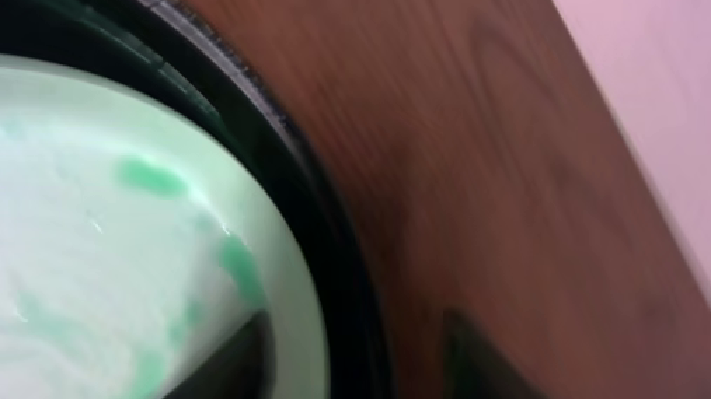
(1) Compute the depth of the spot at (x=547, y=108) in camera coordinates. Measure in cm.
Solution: I'd estimate 31.0 cm.
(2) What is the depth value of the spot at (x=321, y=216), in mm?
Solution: That's 182 mm.
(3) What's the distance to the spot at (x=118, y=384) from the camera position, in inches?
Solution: Approximately 5.8 in.
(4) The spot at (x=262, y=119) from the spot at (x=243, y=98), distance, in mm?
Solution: About 11 mm.
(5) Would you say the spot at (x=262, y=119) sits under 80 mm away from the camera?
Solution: no
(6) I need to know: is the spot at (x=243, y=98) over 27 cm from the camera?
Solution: no
